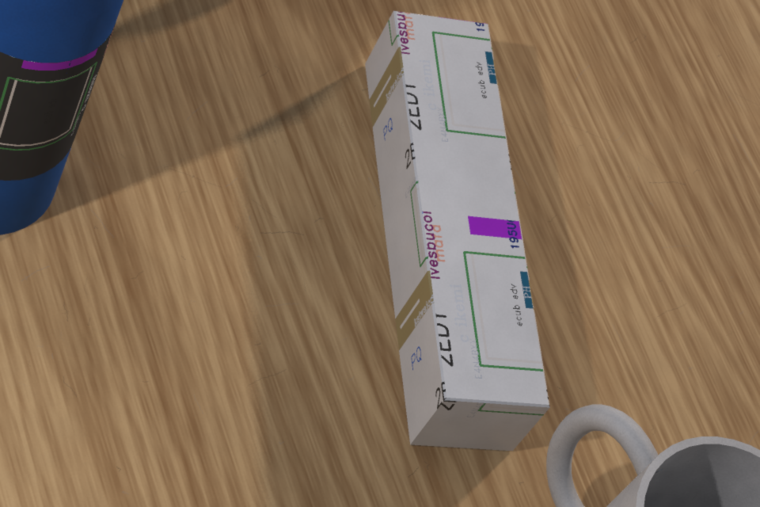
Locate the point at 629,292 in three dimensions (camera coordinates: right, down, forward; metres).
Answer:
(0.111, 0.017, 0.867)

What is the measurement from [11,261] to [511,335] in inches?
7.88

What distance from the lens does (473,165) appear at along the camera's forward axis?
2.696 ft

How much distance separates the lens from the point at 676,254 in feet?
2.91

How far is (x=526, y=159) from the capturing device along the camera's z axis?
34.96 inches

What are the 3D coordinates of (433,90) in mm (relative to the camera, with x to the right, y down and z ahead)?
(23, -70, 836)

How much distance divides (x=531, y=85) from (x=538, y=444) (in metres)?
0.19

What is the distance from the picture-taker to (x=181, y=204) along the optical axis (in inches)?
31.97

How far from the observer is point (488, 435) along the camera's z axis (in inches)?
30.95

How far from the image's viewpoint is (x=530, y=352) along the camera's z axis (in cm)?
78.0

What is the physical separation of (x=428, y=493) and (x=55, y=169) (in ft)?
0.64

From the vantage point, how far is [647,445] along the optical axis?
28.23 inches

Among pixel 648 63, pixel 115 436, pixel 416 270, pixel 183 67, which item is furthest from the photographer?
pixel 648 63

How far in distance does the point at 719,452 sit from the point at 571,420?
58mm

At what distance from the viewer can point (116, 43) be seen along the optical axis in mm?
845

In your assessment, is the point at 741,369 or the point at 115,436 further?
the point at 741,369

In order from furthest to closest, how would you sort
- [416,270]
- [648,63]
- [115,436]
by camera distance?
[648,63], [416,270], [115,436]

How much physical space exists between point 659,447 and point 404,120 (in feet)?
0.57

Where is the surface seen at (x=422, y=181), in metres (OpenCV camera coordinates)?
(0.018, -0.030, 0.808)

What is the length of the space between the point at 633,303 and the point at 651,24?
168 millimetres

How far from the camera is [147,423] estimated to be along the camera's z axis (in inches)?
29.65

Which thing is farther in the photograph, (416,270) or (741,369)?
(741,369)
